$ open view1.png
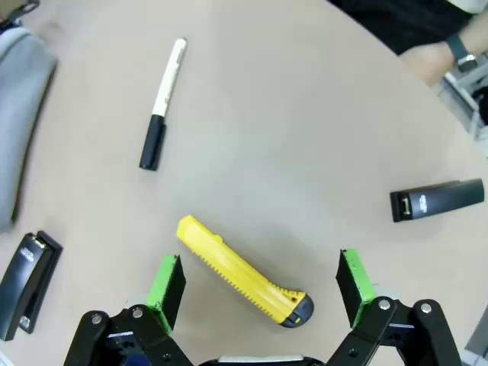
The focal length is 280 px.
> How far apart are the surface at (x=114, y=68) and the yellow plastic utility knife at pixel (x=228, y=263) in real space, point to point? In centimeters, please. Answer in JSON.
{"value_cm": 22.6}
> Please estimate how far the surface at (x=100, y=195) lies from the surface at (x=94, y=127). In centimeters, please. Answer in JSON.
{"value_cm": 6.8}
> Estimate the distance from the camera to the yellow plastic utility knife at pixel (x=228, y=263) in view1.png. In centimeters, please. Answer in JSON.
{"value_cm": 23.6}
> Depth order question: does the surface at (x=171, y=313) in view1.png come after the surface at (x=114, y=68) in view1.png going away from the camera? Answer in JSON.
{"value": false}
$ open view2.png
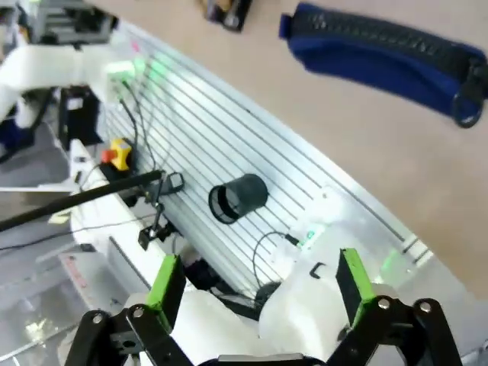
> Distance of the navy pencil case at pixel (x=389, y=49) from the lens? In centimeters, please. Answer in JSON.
{"value_cm": 18.2}
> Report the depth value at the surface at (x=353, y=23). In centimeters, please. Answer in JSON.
{"value_cm": 19.2}
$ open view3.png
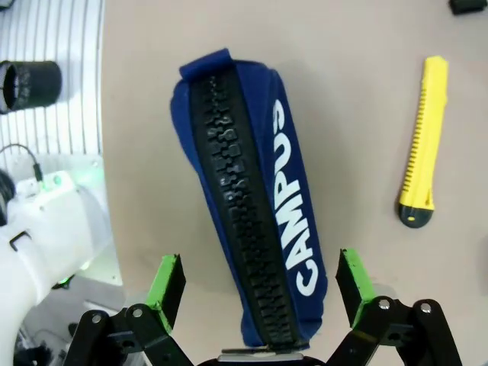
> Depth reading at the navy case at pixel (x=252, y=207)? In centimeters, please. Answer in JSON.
{"value_cm": 13.4}
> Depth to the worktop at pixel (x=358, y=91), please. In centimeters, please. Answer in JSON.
{"value_cm": 19.4}
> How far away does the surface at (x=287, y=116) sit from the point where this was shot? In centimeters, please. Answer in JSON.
{"value_cm": 19.5}
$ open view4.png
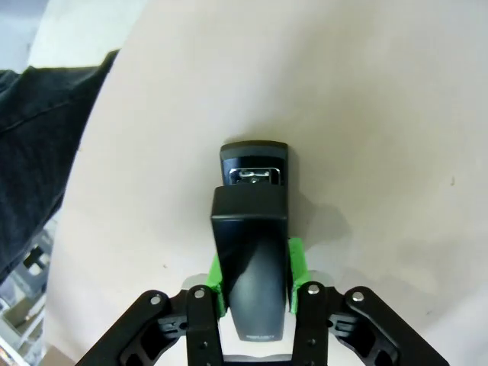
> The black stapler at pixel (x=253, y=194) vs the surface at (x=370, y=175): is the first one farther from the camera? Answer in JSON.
{"value": false}
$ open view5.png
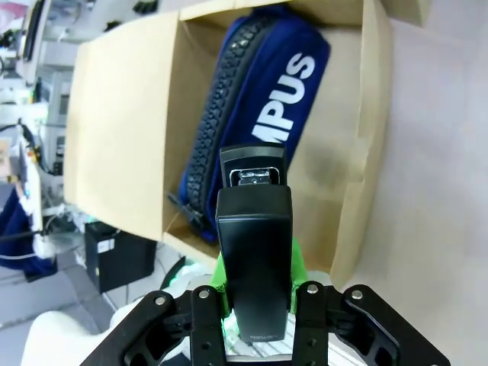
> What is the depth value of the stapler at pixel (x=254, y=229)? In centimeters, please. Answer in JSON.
{"value_cm": 9.7}
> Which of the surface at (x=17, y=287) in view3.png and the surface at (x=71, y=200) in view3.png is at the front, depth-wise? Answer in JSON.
{"value": "surface at (x=17, y=287) in view3.png"}
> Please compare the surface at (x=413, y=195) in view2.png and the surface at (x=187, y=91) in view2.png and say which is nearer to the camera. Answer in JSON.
{"value": "surface at (x=413, y=195) in view2.png"}
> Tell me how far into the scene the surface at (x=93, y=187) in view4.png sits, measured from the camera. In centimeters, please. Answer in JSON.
{"value_cm": 17.6}
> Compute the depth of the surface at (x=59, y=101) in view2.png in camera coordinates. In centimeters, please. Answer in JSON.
{"value_cm": 198.0}
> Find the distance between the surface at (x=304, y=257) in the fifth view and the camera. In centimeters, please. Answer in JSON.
{"value_cm": 28.4}
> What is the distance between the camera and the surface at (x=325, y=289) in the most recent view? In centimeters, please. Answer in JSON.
{"value_cm": 10.2}
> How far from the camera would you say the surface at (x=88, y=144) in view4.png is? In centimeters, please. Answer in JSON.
{"value_cm": 16.0}
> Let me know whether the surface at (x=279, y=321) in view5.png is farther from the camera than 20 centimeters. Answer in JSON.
{"value": false}
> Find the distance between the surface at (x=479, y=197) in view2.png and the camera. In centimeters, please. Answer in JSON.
{"value_cm": 23.4}
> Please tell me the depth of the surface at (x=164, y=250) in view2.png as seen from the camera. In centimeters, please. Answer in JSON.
{"value_cm": 79.2}
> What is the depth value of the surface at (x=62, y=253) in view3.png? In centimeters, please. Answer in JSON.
{"value_cm": 32.8}
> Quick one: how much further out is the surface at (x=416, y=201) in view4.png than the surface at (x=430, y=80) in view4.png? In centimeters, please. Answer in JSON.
{"value_cm": 2.9}
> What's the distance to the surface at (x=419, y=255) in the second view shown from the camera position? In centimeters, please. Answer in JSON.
{"value_cm": 42.1}
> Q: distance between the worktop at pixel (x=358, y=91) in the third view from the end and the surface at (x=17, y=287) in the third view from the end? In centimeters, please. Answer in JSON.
{"value_cm": 40.6}
